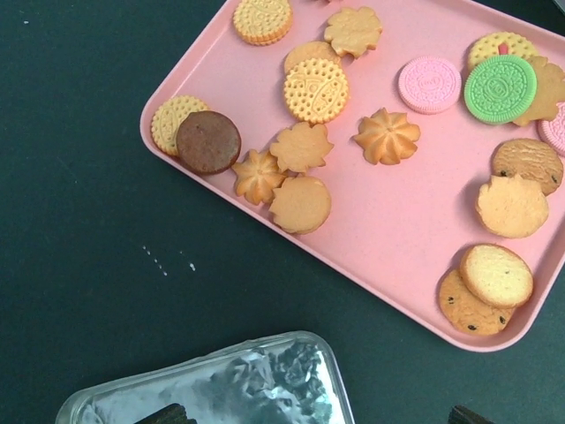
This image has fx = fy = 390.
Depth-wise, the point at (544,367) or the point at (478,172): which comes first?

point at (544,367)

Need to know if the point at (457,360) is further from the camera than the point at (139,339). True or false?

False.

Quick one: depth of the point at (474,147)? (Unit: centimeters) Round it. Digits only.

25

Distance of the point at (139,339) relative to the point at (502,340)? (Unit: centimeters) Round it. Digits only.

23

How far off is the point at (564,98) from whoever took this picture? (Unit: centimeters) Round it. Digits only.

22

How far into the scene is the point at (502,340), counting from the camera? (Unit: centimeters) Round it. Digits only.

21

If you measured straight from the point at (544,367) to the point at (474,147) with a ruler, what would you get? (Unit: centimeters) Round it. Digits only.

14

